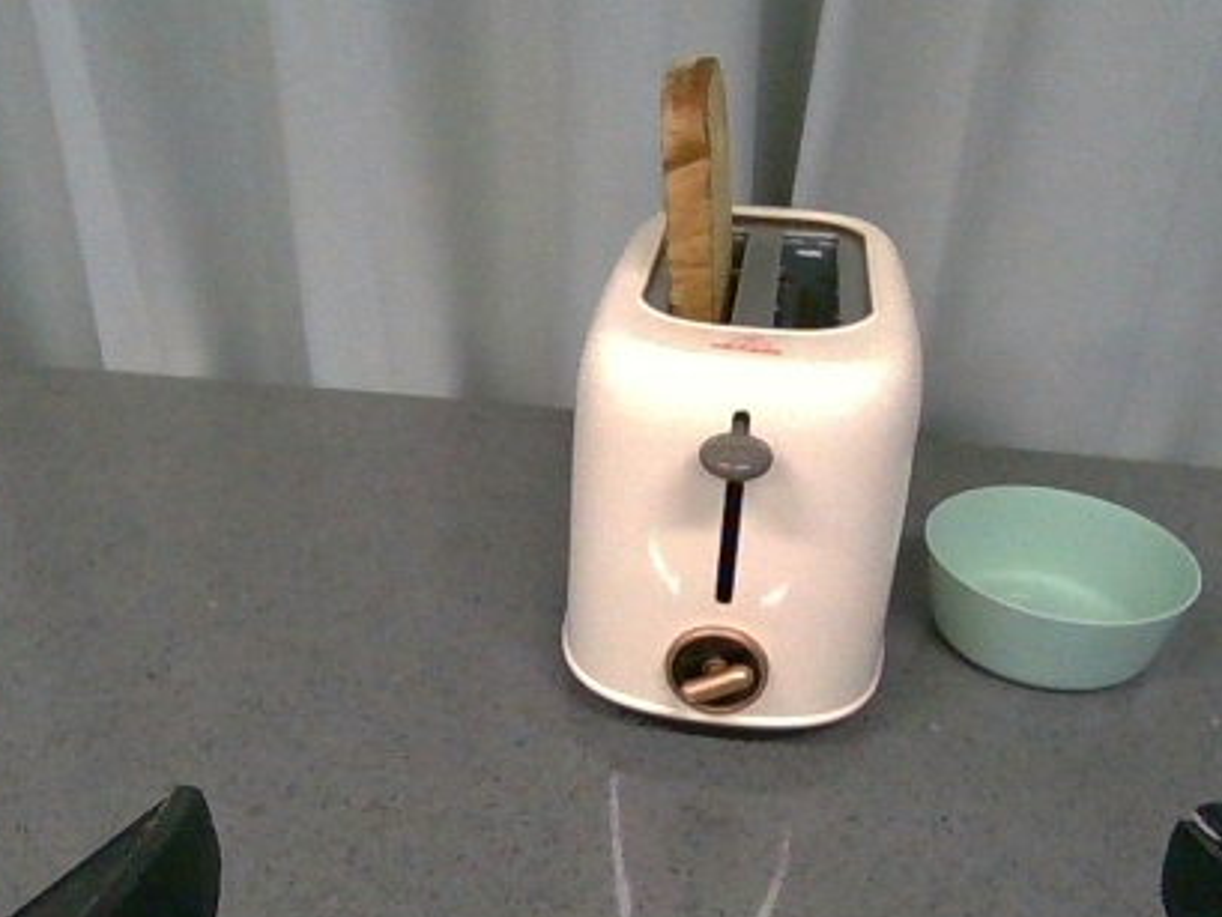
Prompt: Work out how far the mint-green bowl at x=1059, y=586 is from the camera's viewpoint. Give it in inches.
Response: 23.0in

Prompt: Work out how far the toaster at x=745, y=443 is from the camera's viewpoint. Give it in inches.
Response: 15.4in

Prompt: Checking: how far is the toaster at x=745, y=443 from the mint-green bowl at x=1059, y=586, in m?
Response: 0.270m

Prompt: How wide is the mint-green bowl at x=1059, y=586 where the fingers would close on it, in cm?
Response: 11.5cm

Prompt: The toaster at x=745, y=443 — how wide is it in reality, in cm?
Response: 11.9cm

